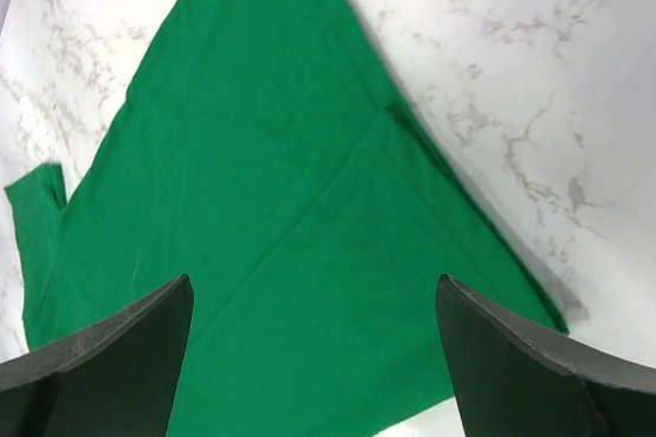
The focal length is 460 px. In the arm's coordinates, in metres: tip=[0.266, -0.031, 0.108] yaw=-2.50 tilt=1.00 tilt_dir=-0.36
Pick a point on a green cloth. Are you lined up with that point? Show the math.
Green cloth: at (267, 168)
Spot straight below the gripper: (440, 256)
Error right in the image ~ -0.116 m
Error up in the image ~ 0.047 m
Image right, in the arm's axes = (cos(yaw), sin(yaw)) = (cos(-2.50), sin(-2.50)) = (-0.801, -0.598)
Image up, in the arm's axes = (-sin(yaw), cos(yaw)) = (0.598, -0.801)
Move = error right * image right + error up * image up = -0.116 * (-0.801, -0.598) + 0.047 * (0.598, -0.801) = (0.121, 0.032) m
Goal = tip + move = (0.266, -0.031) + (0.121, 0.032) = (0.387, 0.001) m
Distance to move = sqrt(0.121**2 + 0.032**2) = 0.125 m
Lined up (within 0.02 m)? 0.125 >= 0.02, so no
